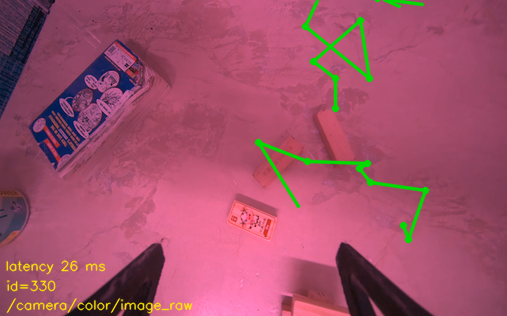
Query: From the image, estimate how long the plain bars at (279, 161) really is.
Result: 77 millimeters
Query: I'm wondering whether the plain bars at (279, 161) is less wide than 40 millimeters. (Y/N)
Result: Y
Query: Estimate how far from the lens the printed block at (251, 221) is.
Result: 226 millimeters
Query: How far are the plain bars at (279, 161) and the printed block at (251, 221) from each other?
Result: 81 millimeters
